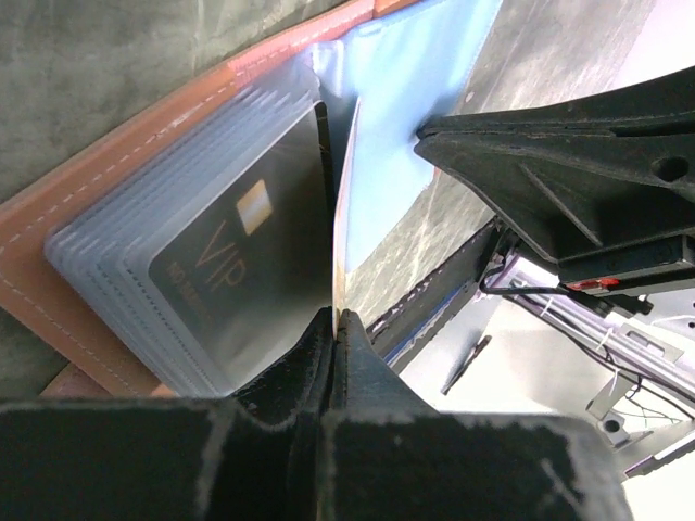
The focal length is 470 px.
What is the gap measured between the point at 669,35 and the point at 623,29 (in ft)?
0.655

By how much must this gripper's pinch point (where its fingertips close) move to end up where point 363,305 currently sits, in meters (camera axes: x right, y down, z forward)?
(0.011, 0.006, 0.101)

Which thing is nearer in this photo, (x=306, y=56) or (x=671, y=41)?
(x=306, y=56)

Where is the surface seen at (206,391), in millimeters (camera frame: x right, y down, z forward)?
(-37, 34, 123)

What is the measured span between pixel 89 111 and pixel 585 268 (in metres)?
0.180

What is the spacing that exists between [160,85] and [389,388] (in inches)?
2.76

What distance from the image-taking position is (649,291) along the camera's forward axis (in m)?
0.181

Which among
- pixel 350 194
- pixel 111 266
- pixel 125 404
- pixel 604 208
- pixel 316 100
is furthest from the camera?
pixel 604 208

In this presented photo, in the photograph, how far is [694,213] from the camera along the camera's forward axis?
14.9 cm

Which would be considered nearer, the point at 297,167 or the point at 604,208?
the point at 297,167

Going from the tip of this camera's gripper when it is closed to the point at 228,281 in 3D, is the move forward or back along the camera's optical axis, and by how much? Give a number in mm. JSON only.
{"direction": "back", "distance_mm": 42}

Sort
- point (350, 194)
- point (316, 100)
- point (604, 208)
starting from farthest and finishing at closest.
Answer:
point (604, 208) > point (350, 194) > point (316, 100)

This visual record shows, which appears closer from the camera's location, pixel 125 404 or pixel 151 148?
pixel 125 404

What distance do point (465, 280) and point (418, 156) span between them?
0.290m

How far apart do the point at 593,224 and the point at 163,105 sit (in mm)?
157

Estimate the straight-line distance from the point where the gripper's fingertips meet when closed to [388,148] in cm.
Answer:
5.9

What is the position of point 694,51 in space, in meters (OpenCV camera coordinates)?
(0.442, -0.266, 0.580)

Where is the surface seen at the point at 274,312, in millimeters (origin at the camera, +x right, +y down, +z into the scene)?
(-21, 15, 134)

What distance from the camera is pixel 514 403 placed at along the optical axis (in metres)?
1.088

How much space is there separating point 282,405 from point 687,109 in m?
0.149

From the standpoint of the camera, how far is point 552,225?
0.193 m

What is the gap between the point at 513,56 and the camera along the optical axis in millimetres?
235

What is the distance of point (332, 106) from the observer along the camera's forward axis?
0.122 m

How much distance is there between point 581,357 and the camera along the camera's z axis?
3.409 ft

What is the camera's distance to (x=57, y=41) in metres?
0.070

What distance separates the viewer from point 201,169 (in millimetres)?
90

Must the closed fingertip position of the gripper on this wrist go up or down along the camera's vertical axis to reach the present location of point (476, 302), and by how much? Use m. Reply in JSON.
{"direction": "down", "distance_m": 0.037}
